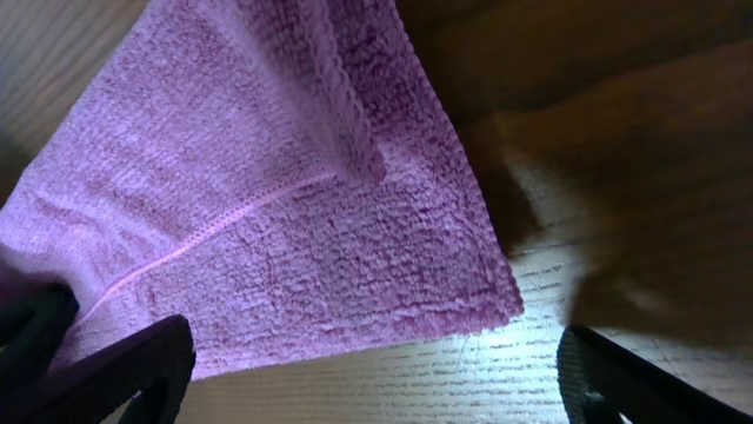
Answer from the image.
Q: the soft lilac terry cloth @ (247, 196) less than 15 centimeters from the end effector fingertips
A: Yes
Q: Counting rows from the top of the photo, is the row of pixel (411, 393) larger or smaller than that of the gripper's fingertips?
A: Larger
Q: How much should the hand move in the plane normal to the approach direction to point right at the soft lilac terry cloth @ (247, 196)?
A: 4.4 centimeters left, 2.0 centimeters up
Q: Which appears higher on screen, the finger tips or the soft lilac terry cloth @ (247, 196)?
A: The soft lilac terry cloth @ (247, 196)
